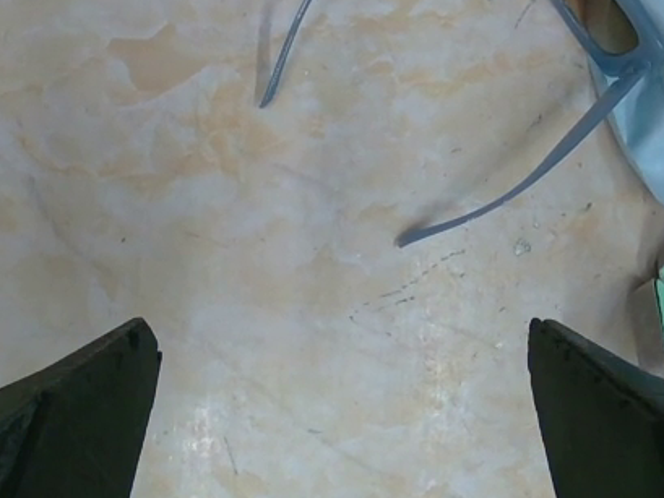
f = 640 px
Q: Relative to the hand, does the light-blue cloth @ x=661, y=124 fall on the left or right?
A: right
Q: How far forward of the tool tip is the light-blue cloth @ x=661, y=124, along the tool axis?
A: 180 millimetres
